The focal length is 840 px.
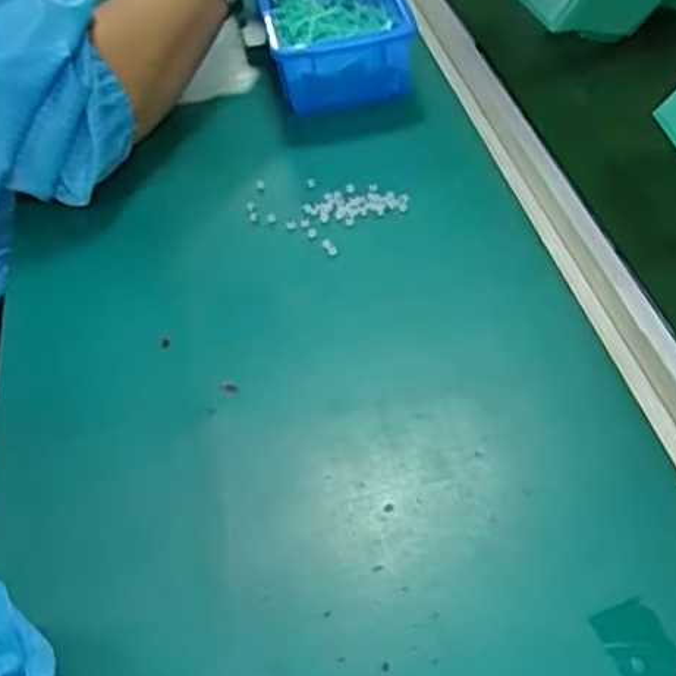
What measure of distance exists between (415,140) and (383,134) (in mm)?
27

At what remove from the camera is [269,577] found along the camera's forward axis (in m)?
0.34

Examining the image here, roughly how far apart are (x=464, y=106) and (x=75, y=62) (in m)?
0.24

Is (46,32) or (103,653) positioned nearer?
(103,653)

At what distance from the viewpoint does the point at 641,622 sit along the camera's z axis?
0.32m

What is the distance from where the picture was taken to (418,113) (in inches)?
22.39

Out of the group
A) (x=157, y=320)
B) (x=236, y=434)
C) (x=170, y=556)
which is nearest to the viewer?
(x=170, y=556)

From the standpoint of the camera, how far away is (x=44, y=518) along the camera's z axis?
39.1cm

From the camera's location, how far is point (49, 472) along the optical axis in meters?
0.41

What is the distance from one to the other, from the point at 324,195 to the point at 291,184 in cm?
3.9

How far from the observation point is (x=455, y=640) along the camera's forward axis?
1.051 feet

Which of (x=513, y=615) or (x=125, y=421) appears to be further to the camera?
(x=125, y=421)

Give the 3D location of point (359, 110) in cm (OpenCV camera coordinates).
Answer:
(1.5, -15.8, 58.3)

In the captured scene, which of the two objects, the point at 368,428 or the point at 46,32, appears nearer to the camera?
the point at 368,428

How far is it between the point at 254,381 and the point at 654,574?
7.96 inches

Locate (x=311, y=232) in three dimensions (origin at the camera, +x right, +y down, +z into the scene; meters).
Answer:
(-0.016, -0.063, 0.501)

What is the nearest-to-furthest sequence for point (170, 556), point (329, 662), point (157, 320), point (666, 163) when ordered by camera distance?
point (329, 662) → point (170, 556) → point (157, 320) → point (666, 163)

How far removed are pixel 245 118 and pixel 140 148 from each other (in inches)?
3.00

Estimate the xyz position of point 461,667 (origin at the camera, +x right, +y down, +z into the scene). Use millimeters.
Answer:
(46, 122, 312)

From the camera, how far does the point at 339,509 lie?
1.174 feet

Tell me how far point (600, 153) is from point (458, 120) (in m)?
0.10

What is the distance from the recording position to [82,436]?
42.2cm

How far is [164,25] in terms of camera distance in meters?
0.58
